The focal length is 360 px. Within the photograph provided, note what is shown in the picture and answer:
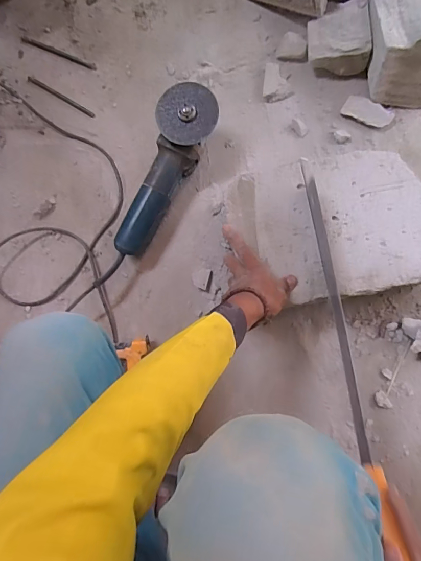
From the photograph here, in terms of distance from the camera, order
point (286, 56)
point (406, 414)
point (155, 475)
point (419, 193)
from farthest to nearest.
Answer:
point (286, 56) > point (406, 414) > point (419, 193) > point (155, 475)

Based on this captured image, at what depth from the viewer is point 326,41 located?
59.5 cm

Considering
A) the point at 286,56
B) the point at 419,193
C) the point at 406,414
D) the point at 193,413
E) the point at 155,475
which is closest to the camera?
the point at 155,475

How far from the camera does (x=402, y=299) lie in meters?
0.59

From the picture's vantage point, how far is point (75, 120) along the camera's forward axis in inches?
26.52

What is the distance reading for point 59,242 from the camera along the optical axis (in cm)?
65.4

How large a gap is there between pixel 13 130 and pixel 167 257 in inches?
15.45

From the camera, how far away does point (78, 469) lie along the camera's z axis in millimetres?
203

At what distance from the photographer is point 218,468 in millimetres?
201

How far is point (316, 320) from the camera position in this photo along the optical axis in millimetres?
597

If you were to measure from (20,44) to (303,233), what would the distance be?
670 millimetres

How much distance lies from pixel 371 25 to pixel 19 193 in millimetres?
674

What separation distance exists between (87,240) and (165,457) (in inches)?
18.43

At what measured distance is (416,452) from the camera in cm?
56.6

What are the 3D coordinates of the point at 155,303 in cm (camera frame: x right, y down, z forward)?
(-9.7, 4.0, 62.8)

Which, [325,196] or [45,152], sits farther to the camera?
[45,152]

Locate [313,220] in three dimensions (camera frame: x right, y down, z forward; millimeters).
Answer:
(149, -86, 516)

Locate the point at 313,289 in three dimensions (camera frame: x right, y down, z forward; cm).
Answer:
(14.6, 1.3, 50.6)

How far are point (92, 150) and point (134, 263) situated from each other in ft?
0.75

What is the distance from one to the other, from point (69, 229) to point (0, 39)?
0.42m

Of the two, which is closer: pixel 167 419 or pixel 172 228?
pixel 167 419

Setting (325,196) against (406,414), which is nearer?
(325,196)

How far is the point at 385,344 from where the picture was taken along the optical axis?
1.916ft
